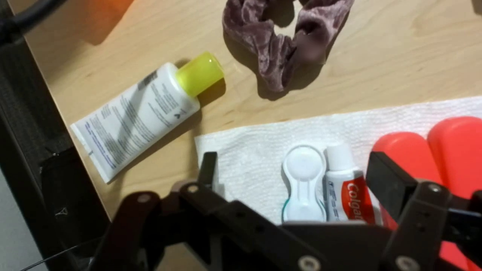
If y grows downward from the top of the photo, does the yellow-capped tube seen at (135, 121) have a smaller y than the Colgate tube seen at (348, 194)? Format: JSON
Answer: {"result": "yes"}
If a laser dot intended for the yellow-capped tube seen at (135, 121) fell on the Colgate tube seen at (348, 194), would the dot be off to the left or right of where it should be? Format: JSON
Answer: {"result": "right"}
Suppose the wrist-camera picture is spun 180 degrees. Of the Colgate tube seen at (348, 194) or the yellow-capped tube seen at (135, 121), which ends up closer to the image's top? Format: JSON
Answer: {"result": "the Colgate tube"}
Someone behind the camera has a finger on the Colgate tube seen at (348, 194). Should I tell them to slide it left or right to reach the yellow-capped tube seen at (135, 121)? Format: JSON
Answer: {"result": "left"}
